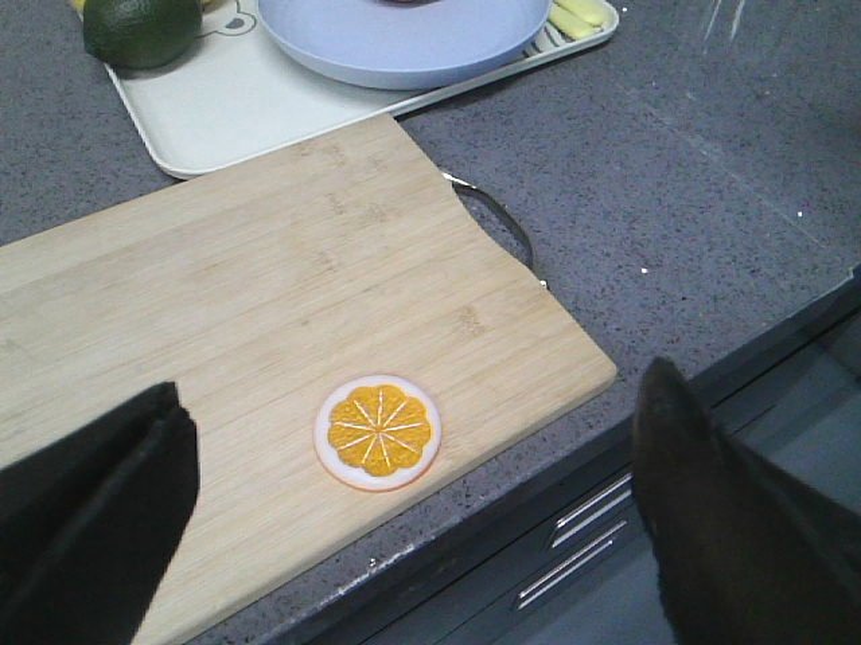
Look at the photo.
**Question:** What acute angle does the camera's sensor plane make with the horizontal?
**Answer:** 35°

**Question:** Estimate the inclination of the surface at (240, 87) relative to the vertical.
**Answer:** 90°

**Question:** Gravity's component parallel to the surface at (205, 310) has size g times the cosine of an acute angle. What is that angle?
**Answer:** 89°

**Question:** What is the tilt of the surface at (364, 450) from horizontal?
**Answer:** 1°

